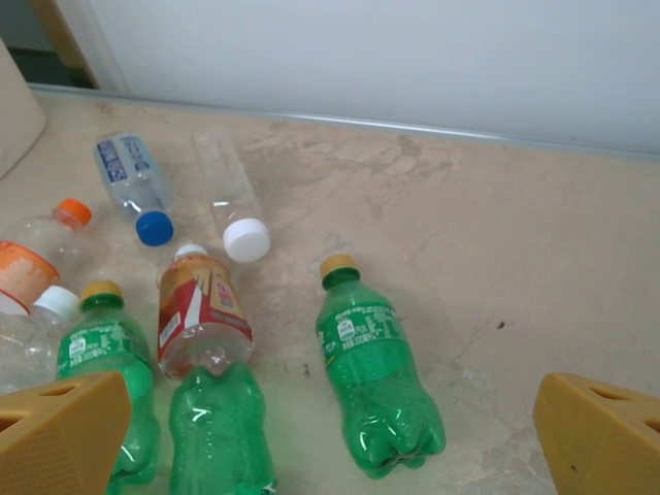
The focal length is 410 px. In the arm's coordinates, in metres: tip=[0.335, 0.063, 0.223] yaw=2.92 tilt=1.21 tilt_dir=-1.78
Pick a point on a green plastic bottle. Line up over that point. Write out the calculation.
Green plastic bottle: pixel (393, 423)
Spot straight below the gripper: below the picture
Gap right in the picture ≈ 0.030 m
Gap up in the picture ≈ 0.045 m
Picture right, in the arm's axes = (cos(yaw), sin(yaw)) = (cos(2.92), sin(2.92)) = (-0.976, 0.220)
Picture up, in the arm's axes = (-sin(yaw), cos(yaw)) = (-0.220, -0.976)
Move = gap right × picture right + gap up × picture up = 0.030 × (-0.976, 0.220) + 0.045 × (-0.220, -0.976) = (-0.039, -0.037) m
New position = tip + move = (0.335, 0.063) + (-0.039, -0.037) = (0.296, 0.026) m
Length of the move = √((-0.039)² + (-0.037)²) = 0.054 m
Already lined up (within 0.02 m)? 0.054 ≥ 0.02, so no
